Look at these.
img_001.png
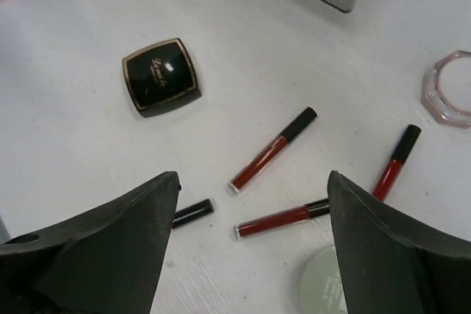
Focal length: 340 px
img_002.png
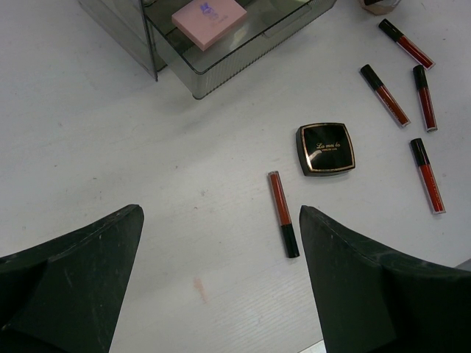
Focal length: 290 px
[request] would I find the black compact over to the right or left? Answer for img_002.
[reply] right
